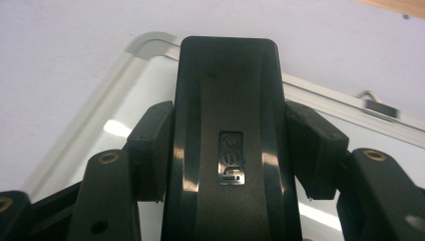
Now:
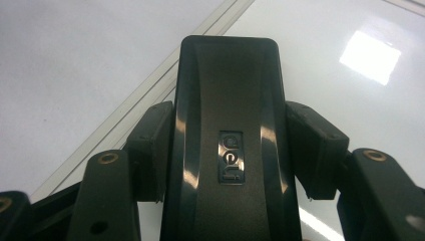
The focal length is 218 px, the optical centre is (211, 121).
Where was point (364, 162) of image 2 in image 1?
on the gripper
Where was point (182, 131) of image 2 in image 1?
moved
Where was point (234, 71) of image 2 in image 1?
moved
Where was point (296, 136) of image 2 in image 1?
on the gripper
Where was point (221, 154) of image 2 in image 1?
moved
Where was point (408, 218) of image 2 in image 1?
on the gripper
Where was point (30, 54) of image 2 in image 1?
out of view
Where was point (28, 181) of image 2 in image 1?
out of view
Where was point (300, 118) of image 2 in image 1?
on the gripper
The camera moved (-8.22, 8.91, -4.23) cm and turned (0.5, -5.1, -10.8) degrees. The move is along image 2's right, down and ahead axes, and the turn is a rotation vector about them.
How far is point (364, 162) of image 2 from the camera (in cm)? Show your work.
Match in image 1: it moves with the camera, so can't triangulate
Depth by eye ≈ 6.4 cm
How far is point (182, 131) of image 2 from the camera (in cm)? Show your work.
Match in image 1: it moved, so can't triangulate
Depth by eye ≈ 8.3 cm
